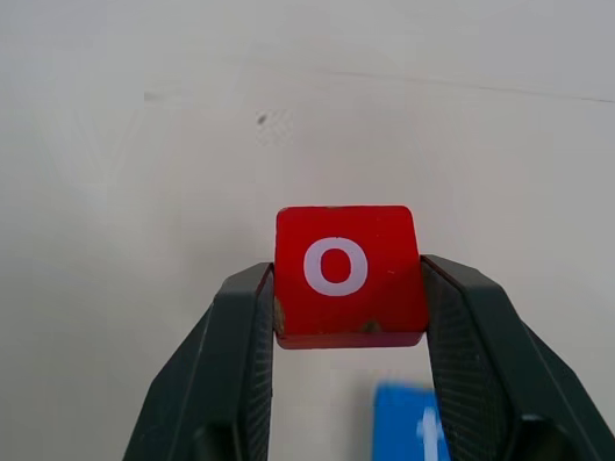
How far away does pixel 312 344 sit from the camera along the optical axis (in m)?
0.096

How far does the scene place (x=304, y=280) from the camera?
0.098m

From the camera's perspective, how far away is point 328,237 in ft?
0.336

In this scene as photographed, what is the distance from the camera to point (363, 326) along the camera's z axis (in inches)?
3.62

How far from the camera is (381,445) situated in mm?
136

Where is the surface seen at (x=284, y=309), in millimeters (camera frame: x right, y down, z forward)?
(-5, 16, 95)

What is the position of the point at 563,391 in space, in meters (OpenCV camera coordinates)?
(0.034, 0.022, 0.059)

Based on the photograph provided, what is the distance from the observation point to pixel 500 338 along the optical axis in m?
0.064

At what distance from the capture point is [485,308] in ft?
0.229

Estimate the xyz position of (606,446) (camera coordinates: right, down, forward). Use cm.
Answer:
(3.9, 2.8, 5.7)

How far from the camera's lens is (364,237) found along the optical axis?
0.102m

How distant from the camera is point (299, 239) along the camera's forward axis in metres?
0.103
